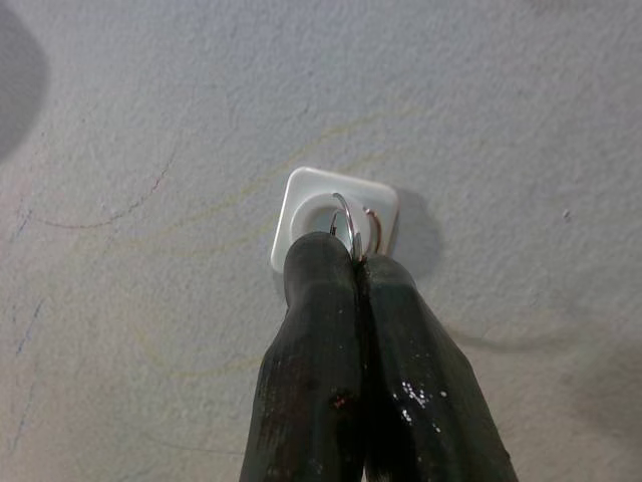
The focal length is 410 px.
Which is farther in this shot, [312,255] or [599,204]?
[599,204]

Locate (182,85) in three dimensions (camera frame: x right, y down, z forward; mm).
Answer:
(-59, -63, 168)

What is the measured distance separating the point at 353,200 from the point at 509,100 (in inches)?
2.56

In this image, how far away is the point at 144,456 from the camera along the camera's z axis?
0.598ft

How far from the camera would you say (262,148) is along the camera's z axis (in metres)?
0.162

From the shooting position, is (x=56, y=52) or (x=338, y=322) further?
(x=56, y=52)

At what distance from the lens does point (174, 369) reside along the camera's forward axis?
0.579 ft

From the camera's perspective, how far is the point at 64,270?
7.26 inches

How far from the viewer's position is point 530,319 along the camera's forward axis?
148mm

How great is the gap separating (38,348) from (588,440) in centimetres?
23.6

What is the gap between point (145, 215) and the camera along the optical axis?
175 mm

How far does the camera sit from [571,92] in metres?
0.139

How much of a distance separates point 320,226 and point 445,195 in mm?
48

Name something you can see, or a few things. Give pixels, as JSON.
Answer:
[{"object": "thin silver metal key ring", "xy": [348, 222]}]

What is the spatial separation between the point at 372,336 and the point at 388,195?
9.1cm

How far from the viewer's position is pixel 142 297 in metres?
0.177

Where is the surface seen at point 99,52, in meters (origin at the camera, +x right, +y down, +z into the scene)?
(-0.097, -0.080, 0.174)

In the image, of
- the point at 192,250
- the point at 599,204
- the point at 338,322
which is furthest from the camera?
the point at 192,250
